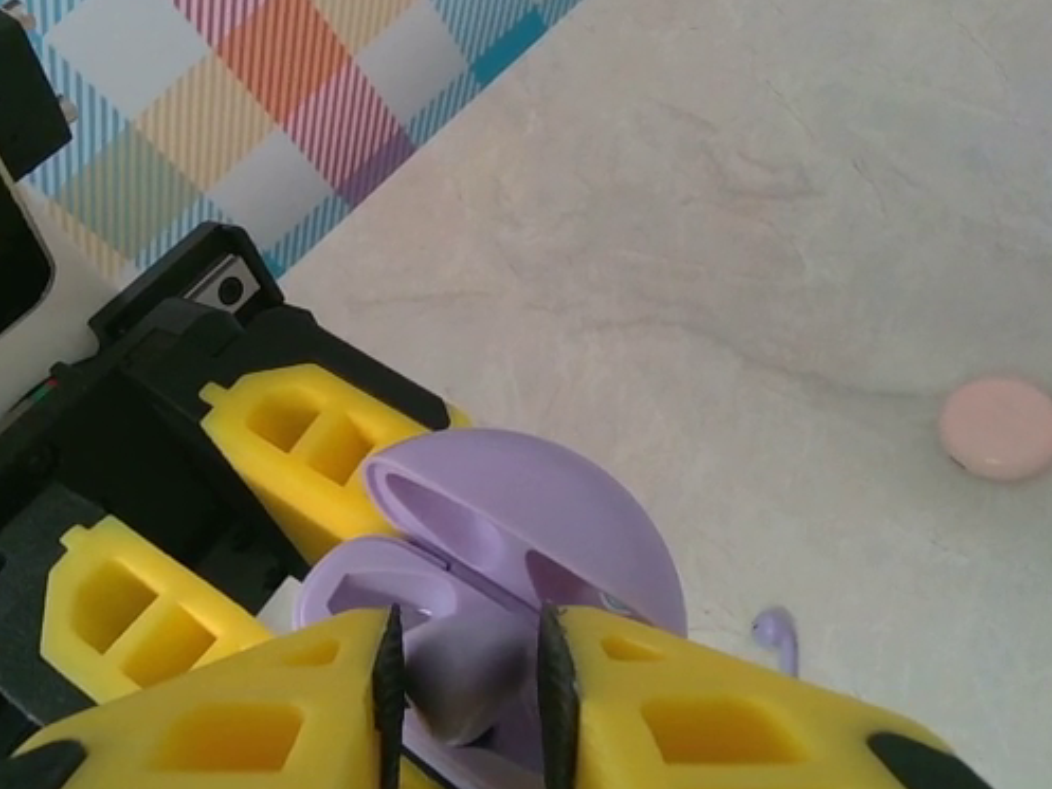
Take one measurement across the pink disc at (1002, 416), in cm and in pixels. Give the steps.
True size ~ 4.9 cm
Endpoints: (1002, 377), (1002, 481)
Apparent size = 481 - 377 = 104 px
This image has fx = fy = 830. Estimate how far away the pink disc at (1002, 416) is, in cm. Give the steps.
Distance from the camera = focal length * true size / apparent size = 830 * 4.9 / 104 = 39.1 cm
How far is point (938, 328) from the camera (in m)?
0.433
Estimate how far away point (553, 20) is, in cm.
81.6
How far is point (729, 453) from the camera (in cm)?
45.0
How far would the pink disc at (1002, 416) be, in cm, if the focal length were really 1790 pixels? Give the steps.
Distance from the camera = focal length * true size / apparent size = 1790 * 4.9 / 104 = 84.3 cm
